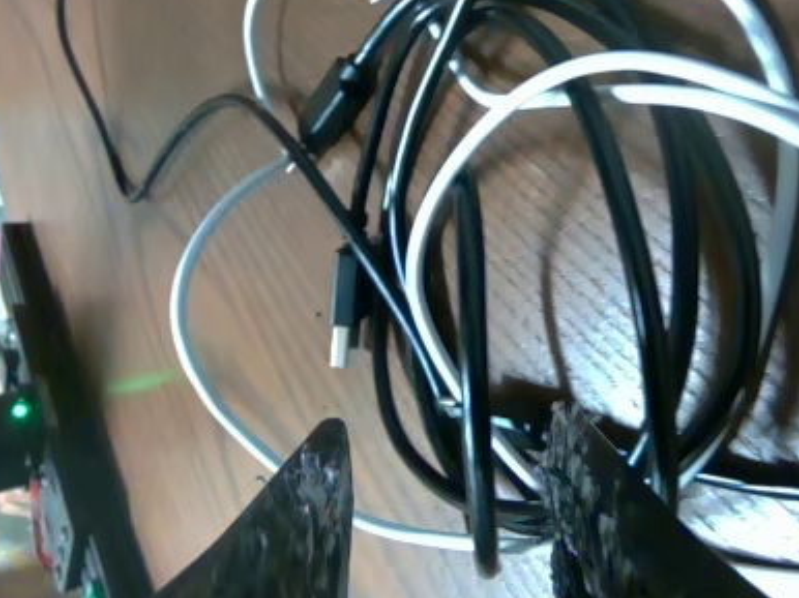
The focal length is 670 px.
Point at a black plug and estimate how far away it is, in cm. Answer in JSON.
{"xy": [336, 106], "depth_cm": 18.6}
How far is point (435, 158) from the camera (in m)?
0.17
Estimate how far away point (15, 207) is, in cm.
59.3
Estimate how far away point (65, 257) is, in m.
0.46
